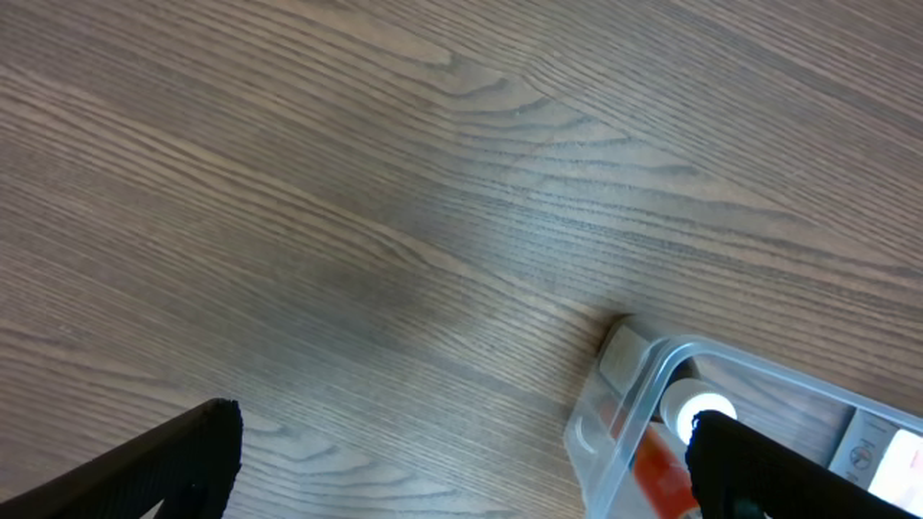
tool tip to the container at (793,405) along axis = 7.7 inches
sideways offset of the container from fingertips = right 9.8 inches
